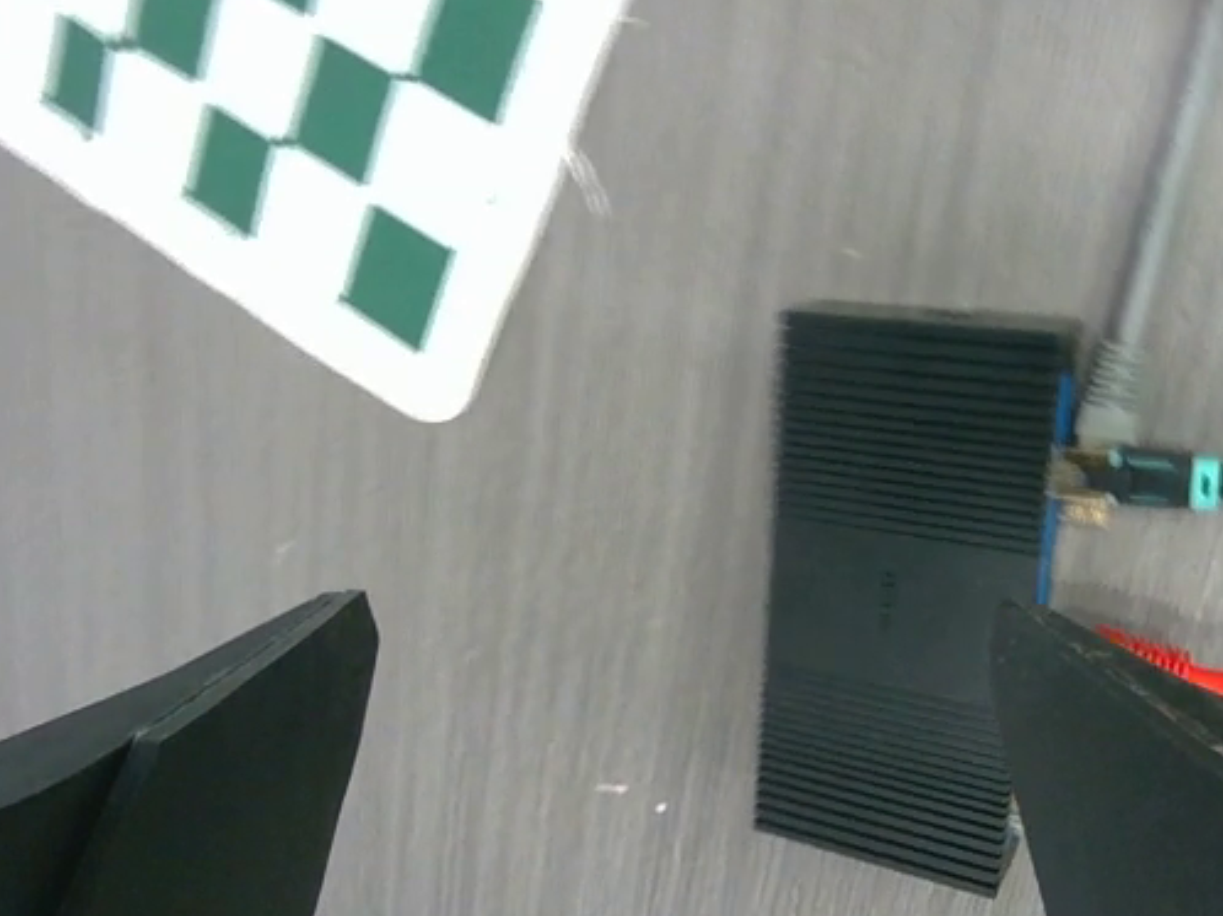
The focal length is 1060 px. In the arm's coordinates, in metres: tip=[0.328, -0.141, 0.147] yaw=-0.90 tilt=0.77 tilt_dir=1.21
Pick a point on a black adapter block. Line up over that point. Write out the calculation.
Black adapter block: at (924, 394)
Where the gripper would land: (895, 467)
Error right in the image ≈ 0.006 m
Error up in the image ≈ 0.018 m
Image right, in the arm's axes = (cos(yaw), sin(yaw)) = (cos(-0.90), sin(-0.90)) = (0.622, -0.783)
Image up, in the arm's axes = (-sin(yaw), cos(yaw)) = (0.783, 0.622)
Move = error right × image right + error up × image up = 0.006 × (0.622, -0.783) + 0.018 × (0.783, 0.622) = (0.018, 0.006) m
Goal = tip + move = (0.328, -0.141) + (0.018, 0.006) = (0.346, -0.135) m
Distance to move = √(0.018² + 0.006²) = 0.019 m
Lined up before moving (within 0.02 m)? 0.019 < 0.02, so yes
